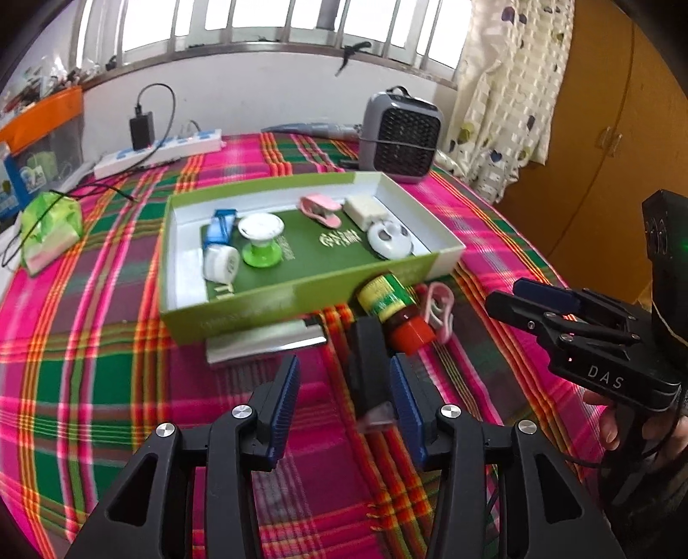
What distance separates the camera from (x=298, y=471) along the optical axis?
0.375 feet

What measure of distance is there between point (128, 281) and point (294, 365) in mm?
176

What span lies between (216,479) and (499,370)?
0.661ft

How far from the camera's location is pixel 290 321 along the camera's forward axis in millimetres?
166

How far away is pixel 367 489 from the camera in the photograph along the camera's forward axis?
11.2cm

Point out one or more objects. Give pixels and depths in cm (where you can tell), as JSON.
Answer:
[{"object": "green box", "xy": [267, 310], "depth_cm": 15.8}, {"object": "plaid-covered counter", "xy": [108, 387]}, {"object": "black block", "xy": [366, 366], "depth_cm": 13.8}]

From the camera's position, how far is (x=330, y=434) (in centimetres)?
13.1

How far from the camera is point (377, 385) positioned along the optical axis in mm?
130

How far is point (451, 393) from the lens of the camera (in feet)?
0.52

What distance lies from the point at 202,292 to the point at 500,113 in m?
0.94

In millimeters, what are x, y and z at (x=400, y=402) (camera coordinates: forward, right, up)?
(95, 22, -43)

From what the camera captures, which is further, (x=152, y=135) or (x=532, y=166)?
(x=532, y=166)

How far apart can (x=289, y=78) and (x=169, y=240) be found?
56.7 cm

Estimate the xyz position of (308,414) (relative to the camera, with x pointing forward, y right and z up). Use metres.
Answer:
(0.138, -0.019, -0.069)

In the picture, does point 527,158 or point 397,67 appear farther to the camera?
point 527,158

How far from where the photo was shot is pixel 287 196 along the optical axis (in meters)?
0.26

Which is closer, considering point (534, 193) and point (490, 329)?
point (490, 329)

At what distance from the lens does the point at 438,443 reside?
67 mm
